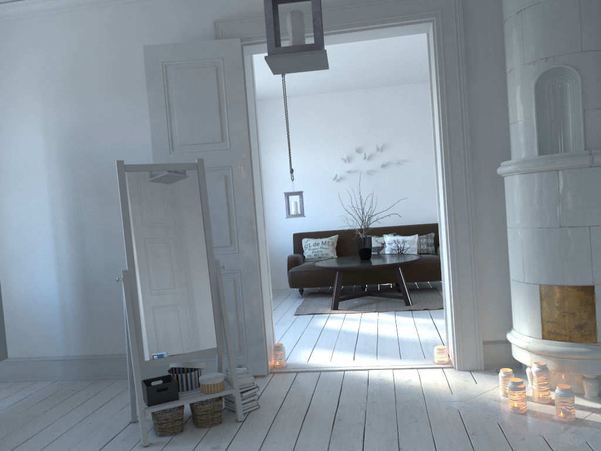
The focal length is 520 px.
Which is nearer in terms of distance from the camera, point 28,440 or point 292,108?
point 28,440

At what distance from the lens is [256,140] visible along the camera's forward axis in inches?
151

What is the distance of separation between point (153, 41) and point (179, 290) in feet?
6.29

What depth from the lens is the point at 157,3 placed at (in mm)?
3709

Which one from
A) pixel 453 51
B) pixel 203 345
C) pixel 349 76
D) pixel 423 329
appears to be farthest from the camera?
pixel 349 76

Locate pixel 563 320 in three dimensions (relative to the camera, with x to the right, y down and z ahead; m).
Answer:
(1.45, 0.47, 2.86)

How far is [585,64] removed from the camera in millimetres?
2776

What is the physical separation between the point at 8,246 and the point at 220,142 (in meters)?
1.89

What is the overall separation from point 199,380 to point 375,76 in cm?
504

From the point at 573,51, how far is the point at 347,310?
11.9 ft

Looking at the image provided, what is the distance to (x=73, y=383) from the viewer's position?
3845 mm

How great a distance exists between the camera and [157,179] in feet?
9.62

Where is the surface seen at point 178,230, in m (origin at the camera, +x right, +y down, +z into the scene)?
(-0.70, -0.03, 2.96)

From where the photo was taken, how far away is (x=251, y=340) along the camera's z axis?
3637mm

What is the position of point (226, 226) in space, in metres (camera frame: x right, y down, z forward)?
(-0.51, -0.06, 3.60)

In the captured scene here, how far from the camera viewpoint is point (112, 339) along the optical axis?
3.91 m

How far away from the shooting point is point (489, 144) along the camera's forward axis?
342 cm

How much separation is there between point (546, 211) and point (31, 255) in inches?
141

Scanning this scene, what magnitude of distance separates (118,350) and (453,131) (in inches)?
113

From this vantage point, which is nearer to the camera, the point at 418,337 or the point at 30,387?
the point at 30,387

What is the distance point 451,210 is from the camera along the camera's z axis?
3429 millimetres

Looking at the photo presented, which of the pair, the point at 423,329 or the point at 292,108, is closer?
the point at 423,329

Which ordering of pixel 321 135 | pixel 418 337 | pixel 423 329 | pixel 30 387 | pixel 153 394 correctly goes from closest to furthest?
pixel 153 394, pixel 30 387, pixel 418 337, pixel 423 329, pixel 321 135
